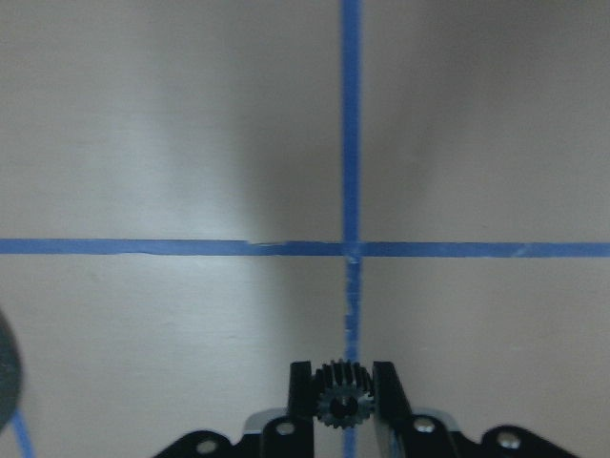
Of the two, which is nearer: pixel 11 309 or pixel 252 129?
pixel 252 129

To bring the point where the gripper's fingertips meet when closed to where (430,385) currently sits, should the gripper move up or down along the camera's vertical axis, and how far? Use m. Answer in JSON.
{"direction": "down", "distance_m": 0.052}

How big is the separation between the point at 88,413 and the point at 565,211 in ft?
1.138

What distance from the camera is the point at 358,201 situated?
10.21 inches

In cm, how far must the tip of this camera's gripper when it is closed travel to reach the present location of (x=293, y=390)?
3.2

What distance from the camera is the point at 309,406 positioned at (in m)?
0.129

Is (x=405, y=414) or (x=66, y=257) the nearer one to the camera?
(x=405, y=414)

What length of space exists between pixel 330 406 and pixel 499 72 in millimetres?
195

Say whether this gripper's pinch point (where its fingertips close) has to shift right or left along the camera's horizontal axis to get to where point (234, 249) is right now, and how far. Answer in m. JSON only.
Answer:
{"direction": "left", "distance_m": 0.057}

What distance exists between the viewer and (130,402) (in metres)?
0.313

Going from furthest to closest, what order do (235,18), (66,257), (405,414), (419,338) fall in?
(419,338)
(66,257)
(235,18)
(405,414)

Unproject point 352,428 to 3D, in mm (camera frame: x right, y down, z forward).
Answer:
(13, 59, 131)

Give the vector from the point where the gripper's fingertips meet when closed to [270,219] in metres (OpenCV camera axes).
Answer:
(-0.035, -0.064, 0.103)

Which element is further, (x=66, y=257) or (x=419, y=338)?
(x=419, y=338)

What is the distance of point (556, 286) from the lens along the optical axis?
28.2 centimetres

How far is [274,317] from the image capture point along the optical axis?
288mm

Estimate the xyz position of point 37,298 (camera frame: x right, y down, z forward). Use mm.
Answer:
(-172, 43, 281)

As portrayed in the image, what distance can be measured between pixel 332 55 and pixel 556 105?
125 mm

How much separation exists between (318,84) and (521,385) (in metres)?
0.249

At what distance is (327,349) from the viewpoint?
11.74 inches

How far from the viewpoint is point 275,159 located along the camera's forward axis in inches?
9.81

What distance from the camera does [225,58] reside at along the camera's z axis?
0.229 m

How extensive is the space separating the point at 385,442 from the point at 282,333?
186mm

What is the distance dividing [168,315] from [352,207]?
0.452 feet

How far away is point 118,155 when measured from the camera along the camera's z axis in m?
0.247

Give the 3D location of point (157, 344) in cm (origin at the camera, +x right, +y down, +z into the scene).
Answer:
(-10.0, 7.6, 29.5)

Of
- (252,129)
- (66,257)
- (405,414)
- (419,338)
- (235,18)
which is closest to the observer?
(405,414)
